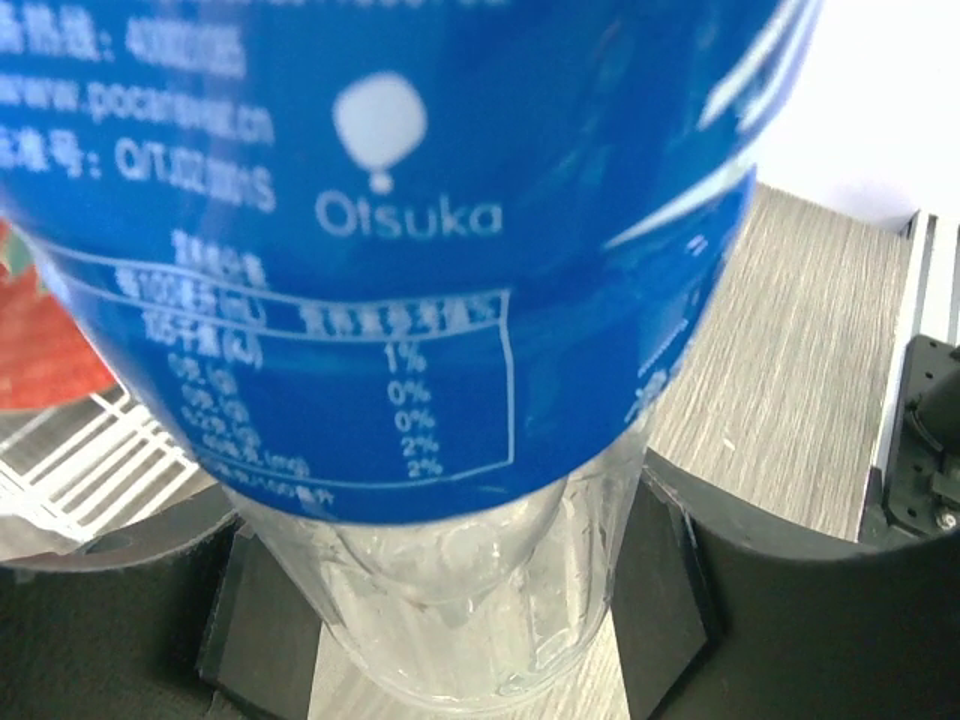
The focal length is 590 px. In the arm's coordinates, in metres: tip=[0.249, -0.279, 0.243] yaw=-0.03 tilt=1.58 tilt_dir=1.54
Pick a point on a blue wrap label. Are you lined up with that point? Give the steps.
Blue wrap label: pixel (452, 300)
Going straight down, the gripper lands at: (447, 661)
Gap right in the image ≈ -0.006 m
Gap up in the image ≈ -0.041 m (measured in the arm's xy plane; from this camera angle, the point appears above the landing spot)
Image right, in the arm's axes = (cos(yaw), sin(yaw)) = (cos(-0.03), sin(-0.03)) = (1.000, -0.030)
Image up, in the arm's axes = (-sin(yaw), cos(yaw)) = (0.030, 1.000)
Move = gap right × image right + gap up × image up = -0.006 × (1.000, -0.030) + (-0.041) × (0.030, 1.000) = (-0.007, -0.041) m
Target = tip + move = (0.249, -0.279) + (-0.007, -0.041) = (0.242, -0.320) m
Length of the move = √((-0.007)² + (-0.041)²) = 0.042 m
Lined up (within 0.02 m)? 0.042 ≥ 0.02, so no
